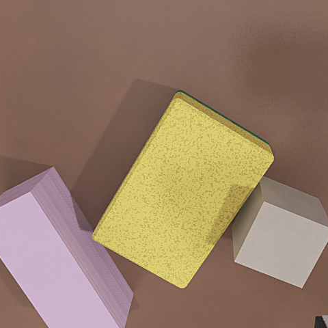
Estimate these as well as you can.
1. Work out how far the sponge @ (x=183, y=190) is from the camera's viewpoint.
0.330 meters.
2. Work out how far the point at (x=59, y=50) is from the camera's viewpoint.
0.342 meters.
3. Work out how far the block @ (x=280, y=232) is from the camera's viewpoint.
0.312 meters.
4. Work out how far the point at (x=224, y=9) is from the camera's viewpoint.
0.324 meters.
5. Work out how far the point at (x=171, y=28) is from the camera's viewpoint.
0.331 meters.
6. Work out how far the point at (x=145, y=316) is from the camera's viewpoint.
0.397 meters.
